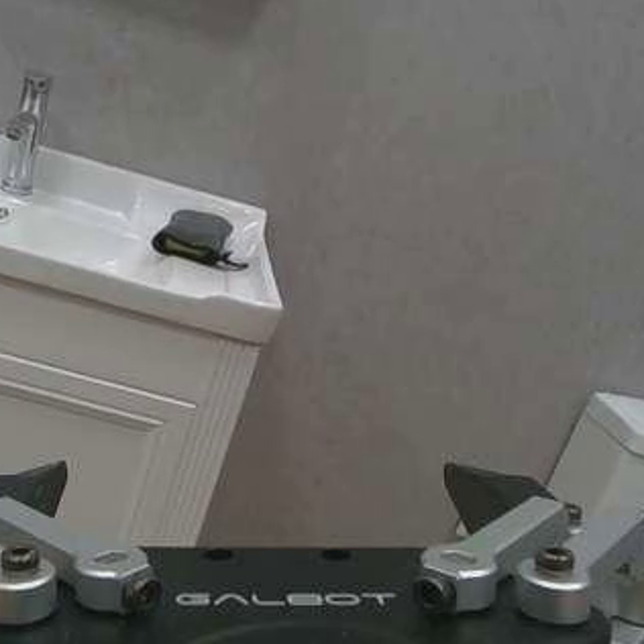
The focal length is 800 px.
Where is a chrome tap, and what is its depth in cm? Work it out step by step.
Location: (27, 127)
Edge pixels: (11, 193), (37, 73)
Span in the image = √((37 − 11)² + (193 − 73)²) = 123 px
True span ≈ 19.1 cm
Depth = focal length × true span ÷ span in the image = 800 × 19.1 ÷ 123 = 124.2 cm
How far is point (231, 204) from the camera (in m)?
1.339
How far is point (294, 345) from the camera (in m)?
1.424
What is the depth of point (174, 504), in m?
1.003
